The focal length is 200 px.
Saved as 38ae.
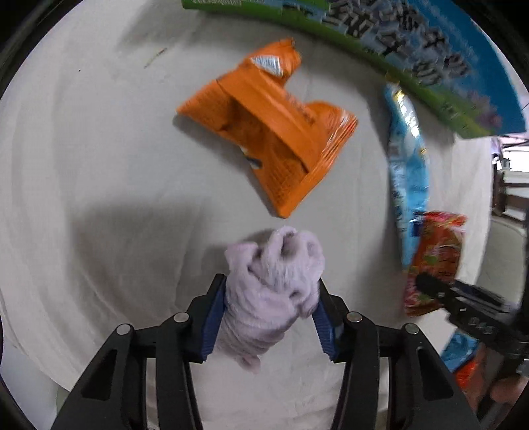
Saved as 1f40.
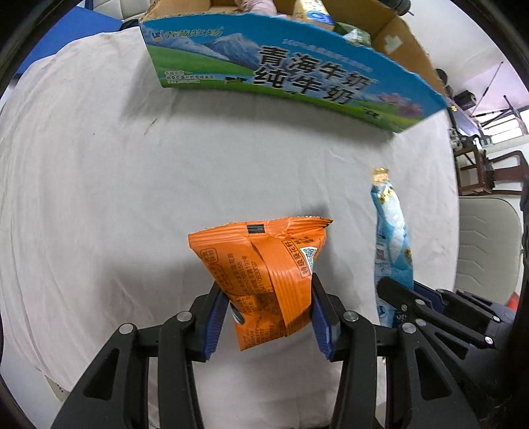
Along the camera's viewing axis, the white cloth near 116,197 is 0.156 m out.
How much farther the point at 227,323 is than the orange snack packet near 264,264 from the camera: 0.085 m.
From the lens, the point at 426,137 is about 0.242 m away.
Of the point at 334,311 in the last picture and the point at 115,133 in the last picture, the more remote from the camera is the point at 115,133 in the last picture.
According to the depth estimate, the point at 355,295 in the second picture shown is 0.196 m from the camera.
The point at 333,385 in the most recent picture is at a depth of 0.186 m.
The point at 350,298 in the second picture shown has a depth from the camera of 0.195 m.
